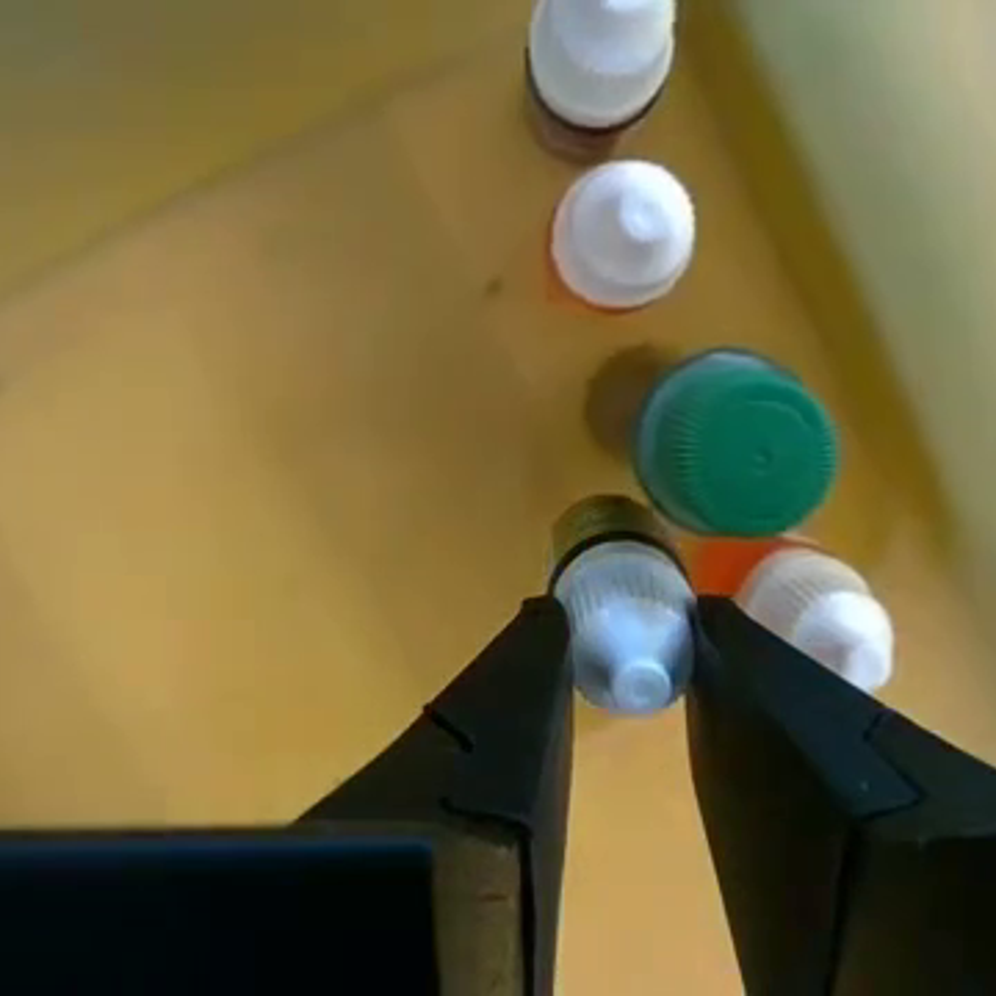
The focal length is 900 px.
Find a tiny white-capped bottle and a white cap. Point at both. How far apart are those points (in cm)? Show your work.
Tiny white-capped bottle: pixel (806, 598), depth ≈ 11.3 cm
White cap: pixel (623, 222), depth ≈ 10.1 cm
Gap across the image ≈ 5.0 cm
Depth gap = 11.3 − 10.1 = 1.2 cm
Total distance = √(gap across the image² + depth gap²) = √(5.0² + 1.2²) = 5.1 cm
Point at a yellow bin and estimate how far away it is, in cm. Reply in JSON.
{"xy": [136, 361], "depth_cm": 14.1}
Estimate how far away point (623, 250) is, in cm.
10.3
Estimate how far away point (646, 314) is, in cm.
14.4
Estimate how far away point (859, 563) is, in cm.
15.3
